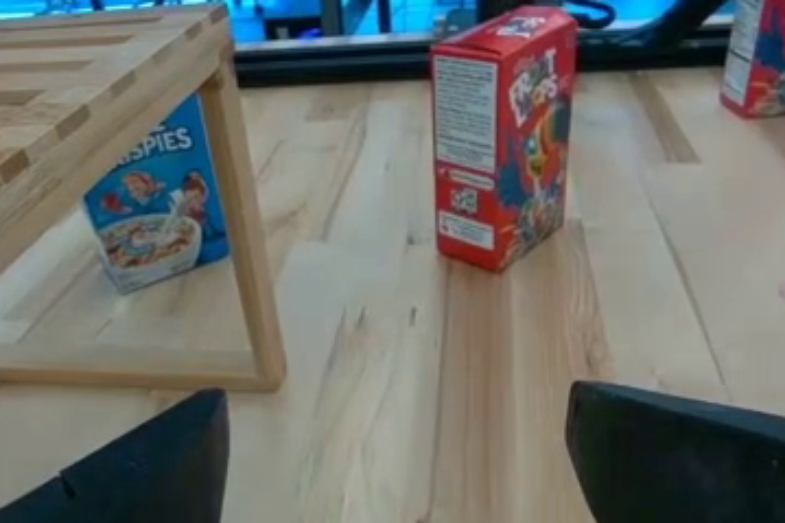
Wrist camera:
The longest visible dimension of the red box seen at (501, 66) is 135 millimetres.
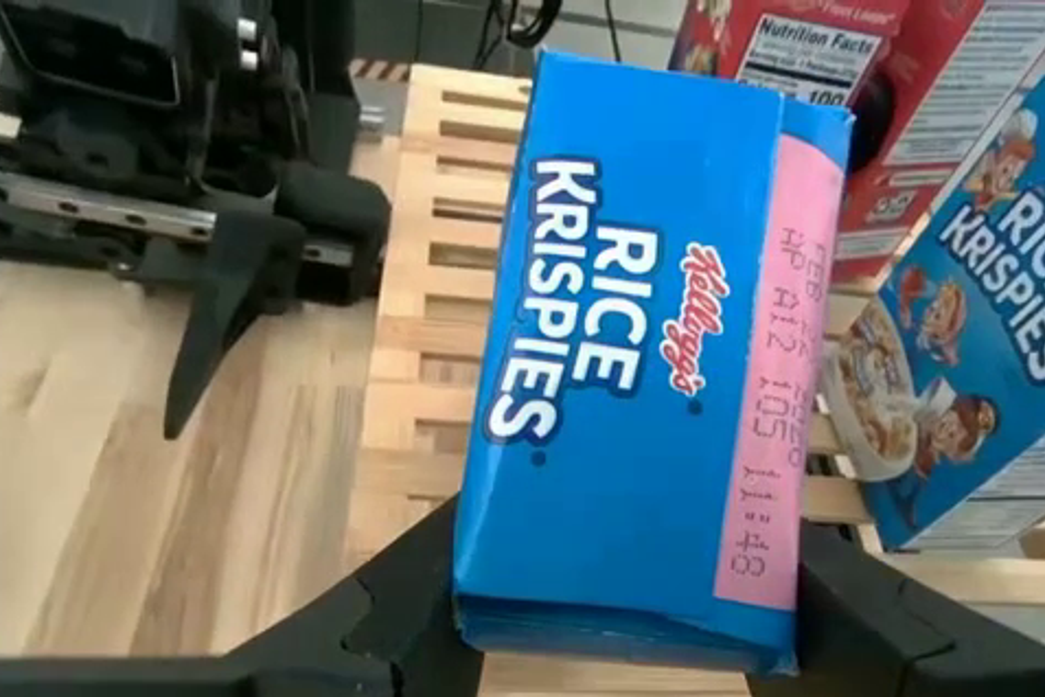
The longest visible dimension of the blue cardboard cereal box seen at (627, 516) is 70 millimetres.
